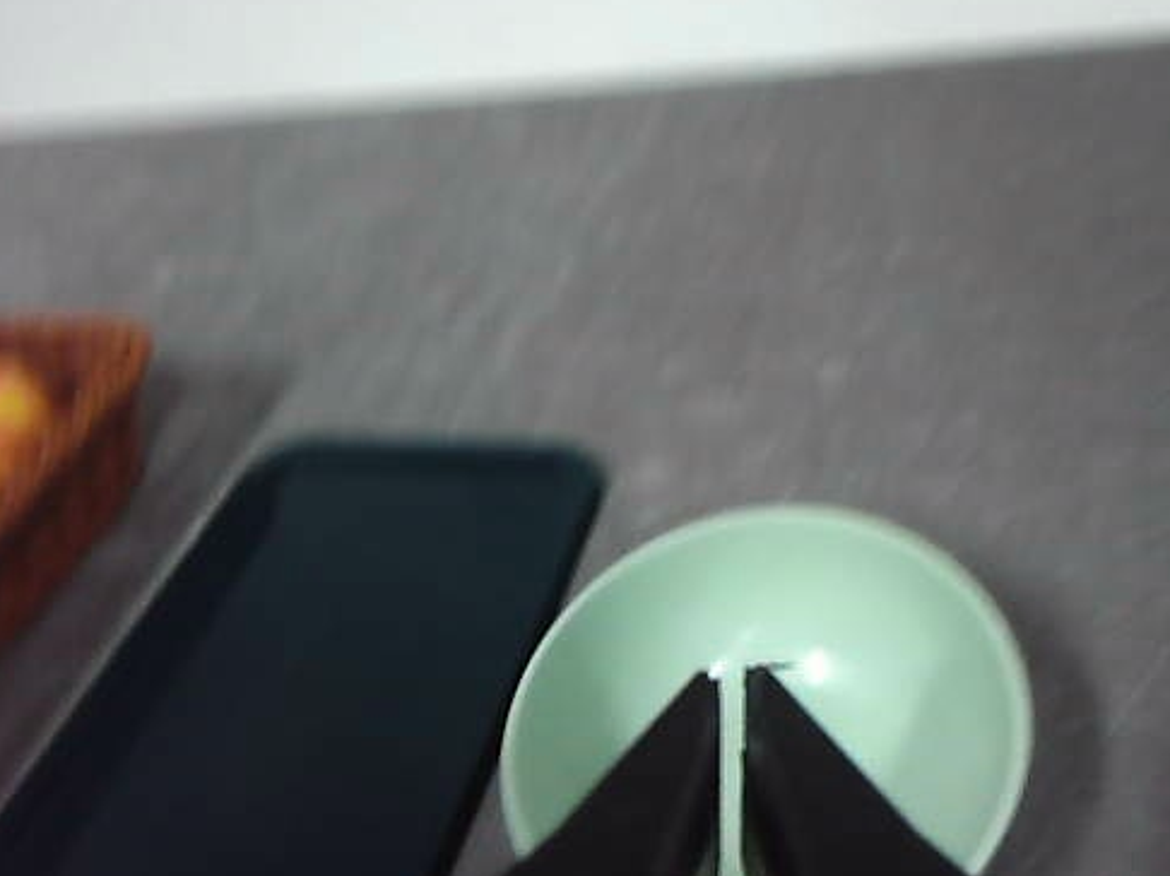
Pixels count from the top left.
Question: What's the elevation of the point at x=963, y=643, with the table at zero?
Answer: It's 3.5 centimeters up.

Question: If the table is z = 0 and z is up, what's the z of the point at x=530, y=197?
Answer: Its height is 0.0 centimeters.

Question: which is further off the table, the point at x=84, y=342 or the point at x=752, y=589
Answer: It's the point at x=84, y=342.

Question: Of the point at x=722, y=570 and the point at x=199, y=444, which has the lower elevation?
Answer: The point at x=199, y=444 is lower.

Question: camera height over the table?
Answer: The camera is at 29.8 centimeters.

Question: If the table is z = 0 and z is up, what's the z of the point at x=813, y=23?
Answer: Its height is 2.2 centimeters.

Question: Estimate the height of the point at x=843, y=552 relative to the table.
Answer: Its height is 3.9 centimeters.

